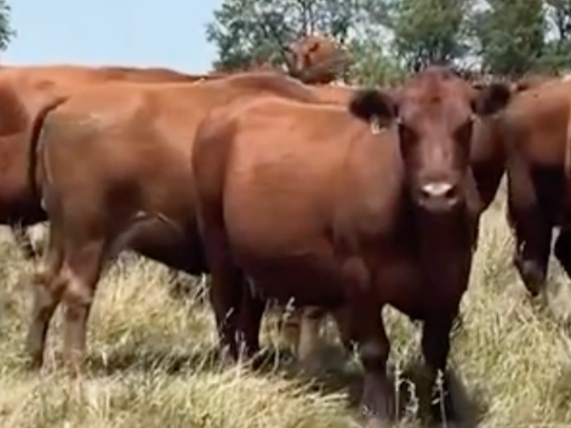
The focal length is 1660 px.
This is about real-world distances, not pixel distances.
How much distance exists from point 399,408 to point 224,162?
169 centimetres

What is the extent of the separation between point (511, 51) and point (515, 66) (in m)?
1.73

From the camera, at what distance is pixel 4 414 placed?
6871 millimetres

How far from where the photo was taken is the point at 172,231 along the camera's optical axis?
8492 mm

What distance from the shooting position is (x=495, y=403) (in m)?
7.50

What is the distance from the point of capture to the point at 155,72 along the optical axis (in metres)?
10.8

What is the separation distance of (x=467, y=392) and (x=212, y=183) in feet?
5.70

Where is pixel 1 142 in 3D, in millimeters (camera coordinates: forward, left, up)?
(9672, 1655, 419)

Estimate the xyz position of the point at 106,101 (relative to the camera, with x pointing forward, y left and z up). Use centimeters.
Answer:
(848, 92, 58)

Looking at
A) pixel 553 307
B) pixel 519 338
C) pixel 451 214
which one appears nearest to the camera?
pixel 451 214

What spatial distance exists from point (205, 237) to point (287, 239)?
0.74 metres

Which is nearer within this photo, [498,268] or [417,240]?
[417,240]

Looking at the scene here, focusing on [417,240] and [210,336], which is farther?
[210,336]

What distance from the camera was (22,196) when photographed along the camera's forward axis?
9617mm

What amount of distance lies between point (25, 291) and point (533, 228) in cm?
308

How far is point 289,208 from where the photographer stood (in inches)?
309

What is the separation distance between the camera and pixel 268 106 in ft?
27.8

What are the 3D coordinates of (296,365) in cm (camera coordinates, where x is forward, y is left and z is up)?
(820, -6, -75)

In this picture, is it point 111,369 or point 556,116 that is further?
point 556,116

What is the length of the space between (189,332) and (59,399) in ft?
7.39

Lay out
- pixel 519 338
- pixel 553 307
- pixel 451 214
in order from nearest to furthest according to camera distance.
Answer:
pixel 451 214, pixel 519 338, pixel 553 307

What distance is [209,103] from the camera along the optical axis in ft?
29.2

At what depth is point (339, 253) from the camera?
745 centimetres
